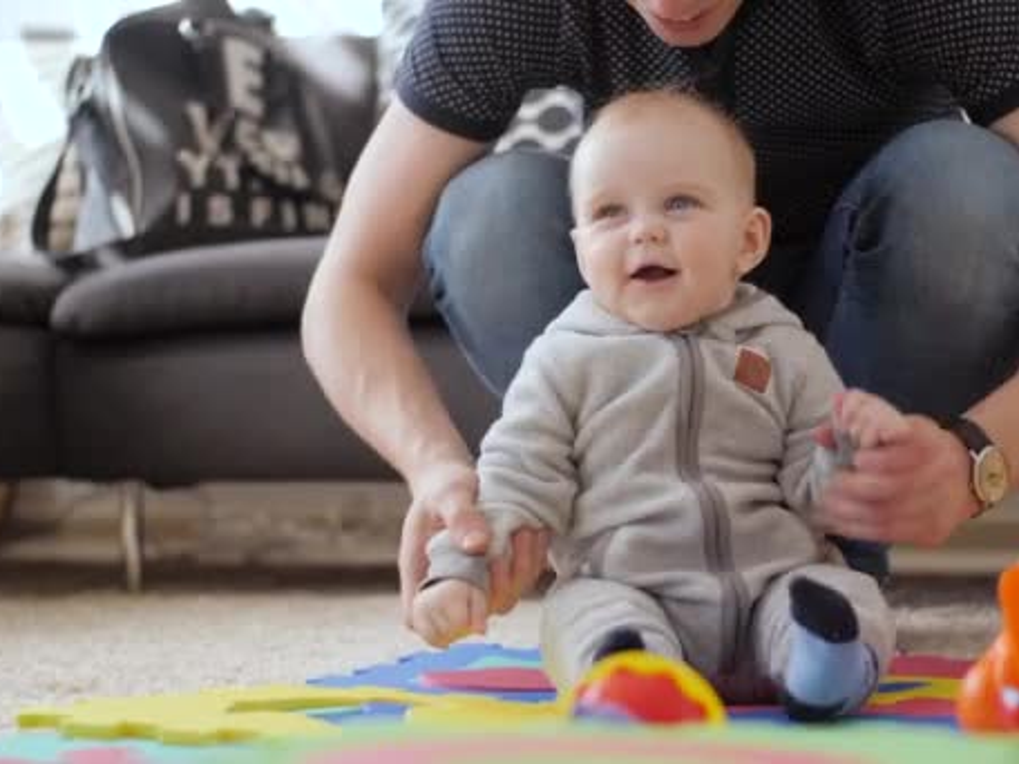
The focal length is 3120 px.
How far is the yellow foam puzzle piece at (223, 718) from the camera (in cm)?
202.6
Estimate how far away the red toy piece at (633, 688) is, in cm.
169.2
